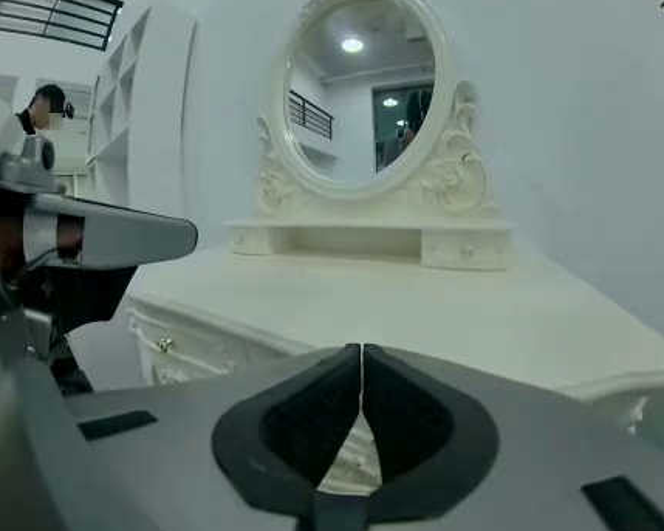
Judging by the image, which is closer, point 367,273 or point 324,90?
point 367,273

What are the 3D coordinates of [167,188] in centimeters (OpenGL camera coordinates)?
(-70.9, 30.5, -87.1)

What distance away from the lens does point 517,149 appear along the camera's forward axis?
1.238 feet

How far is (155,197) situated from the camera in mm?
832

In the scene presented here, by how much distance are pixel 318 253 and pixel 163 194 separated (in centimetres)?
76.7

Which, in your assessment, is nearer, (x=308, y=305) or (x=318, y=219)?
(x=308, y=305)

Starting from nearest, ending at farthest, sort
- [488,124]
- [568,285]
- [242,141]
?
[568,285] → [488,124] → [242,141]

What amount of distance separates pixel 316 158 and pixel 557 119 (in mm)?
636

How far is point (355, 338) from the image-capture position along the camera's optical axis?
0.760 feet

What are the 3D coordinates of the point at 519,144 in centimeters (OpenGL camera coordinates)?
(41.1, 25.8, -37.3)

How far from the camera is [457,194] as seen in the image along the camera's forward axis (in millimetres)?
452

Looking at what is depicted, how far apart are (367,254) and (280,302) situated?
28.1 centimetres

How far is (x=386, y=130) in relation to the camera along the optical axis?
1.726 ft

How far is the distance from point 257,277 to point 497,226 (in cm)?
44.8

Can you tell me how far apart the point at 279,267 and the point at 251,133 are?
1.615 ft

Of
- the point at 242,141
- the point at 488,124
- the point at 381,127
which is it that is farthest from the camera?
the point at 242,141

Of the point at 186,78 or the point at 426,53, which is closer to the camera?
the point at 426,53

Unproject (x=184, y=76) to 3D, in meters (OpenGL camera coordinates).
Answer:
(-0.707, 0.824, -0.783)

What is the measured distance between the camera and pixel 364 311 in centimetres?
28.6

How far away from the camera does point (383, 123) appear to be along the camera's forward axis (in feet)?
1.719

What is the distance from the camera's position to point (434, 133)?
1.423ft

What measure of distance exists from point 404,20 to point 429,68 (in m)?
0.172

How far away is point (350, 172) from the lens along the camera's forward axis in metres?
0.600
